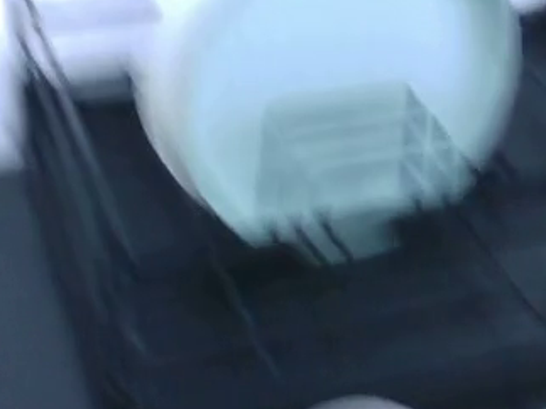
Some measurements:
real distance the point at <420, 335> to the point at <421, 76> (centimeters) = 14.2
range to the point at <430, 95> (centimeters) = 57.0
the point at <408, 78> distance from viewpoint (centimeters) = 56.2
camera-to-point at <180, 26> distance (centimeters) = 51.5
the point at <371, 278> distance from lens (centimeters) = 57.1
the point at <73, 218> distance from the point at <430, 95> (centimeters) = 21.5
